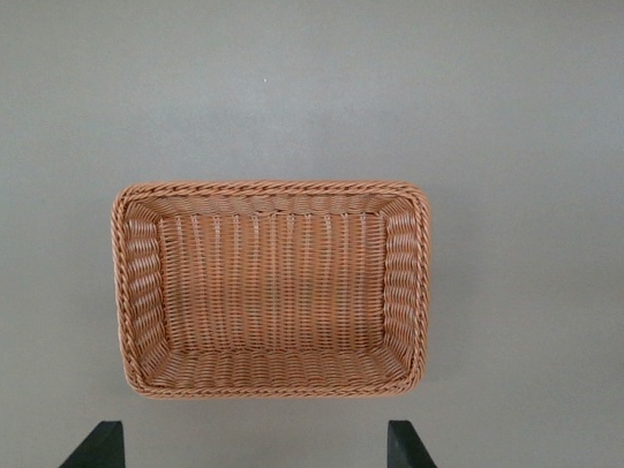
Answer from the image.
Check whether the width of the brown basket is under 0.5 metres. yes
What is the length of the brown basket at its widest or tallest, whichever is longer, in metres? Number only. 0.337
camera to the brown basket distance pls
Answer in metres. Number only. 0.545
